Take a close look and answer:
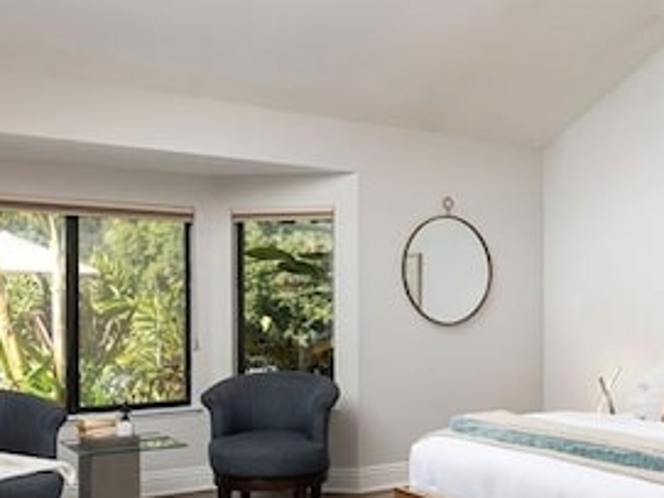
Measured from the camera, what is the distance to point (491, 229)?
6.01 meters

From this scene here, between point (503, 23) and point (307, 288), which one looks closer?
point (503, 23)

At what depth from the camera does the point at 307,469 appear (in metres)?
4.71

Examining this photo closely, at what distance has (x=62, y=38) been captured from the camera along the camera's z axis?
14.7ft

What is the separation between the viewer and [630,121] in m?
5.50

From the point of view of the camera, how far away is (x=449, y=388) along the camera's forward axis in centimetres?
577

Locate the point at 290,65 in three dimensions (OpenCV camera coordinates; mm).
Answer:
(-210, -1023, 4964)

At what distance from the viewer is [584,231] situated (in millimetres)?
5833

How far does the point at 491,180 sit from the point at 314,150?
54.1 inches

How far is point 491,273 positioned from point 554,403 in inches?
42.3

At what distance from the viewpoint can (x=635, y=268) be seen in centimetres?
537

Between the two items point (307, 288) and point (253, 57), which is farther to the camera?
point (307, 288)

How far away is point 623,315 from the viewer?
17.8 feet

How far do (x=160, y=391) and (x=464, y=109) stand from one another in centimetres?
277

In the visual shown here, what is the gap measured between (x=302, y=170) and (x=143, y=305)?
1396 millimetres

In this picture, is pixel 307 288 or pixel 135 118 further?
pixel 307 288

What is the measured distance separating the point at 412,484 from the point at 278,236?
2.38 m

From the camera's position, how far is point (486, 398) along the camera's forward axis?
588 centimetres

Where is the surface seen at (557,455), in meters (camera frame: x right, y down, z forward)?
(0.93, 0.85, 3.37)

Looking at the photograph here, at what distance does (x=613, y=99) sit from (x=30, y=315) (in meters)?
4.01

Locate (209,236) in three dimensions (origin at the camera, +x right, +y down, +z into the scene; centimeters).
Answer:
(-81, -7, 598)
